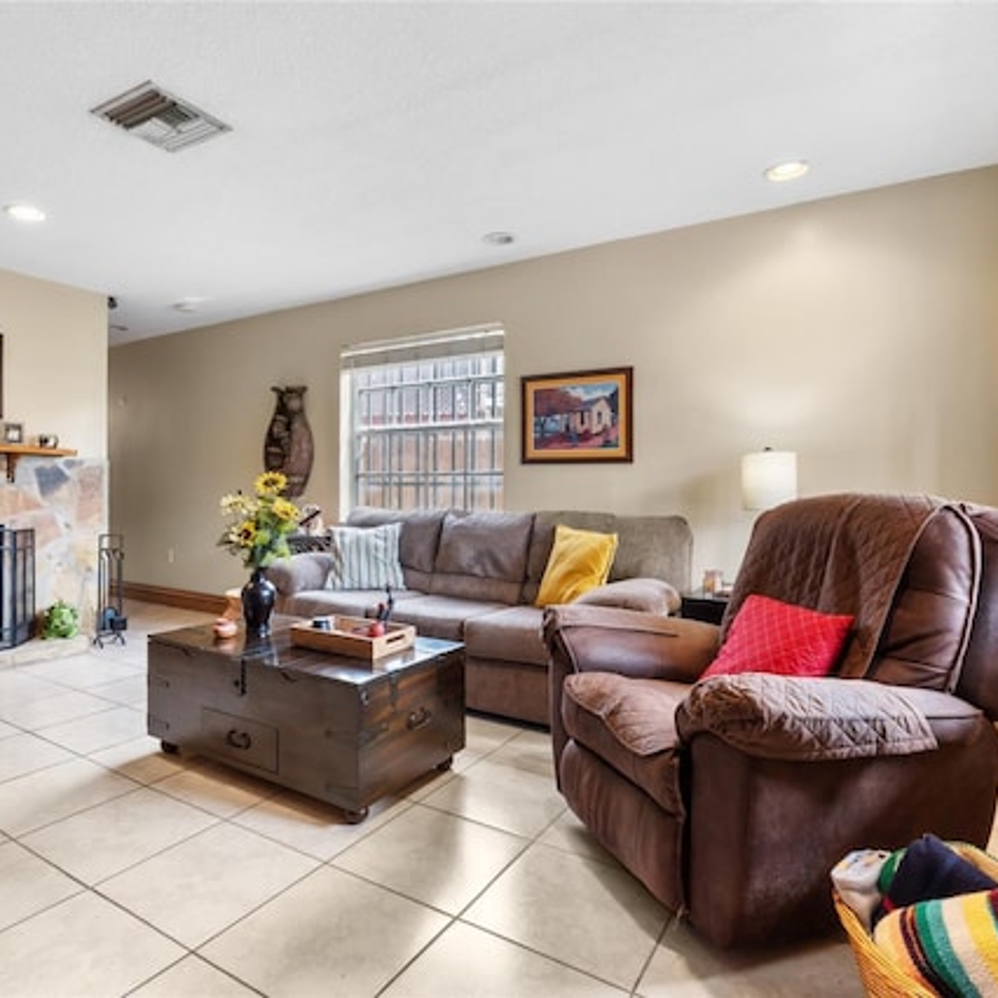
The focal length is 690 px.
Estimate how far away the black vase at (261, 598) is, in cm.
283.8
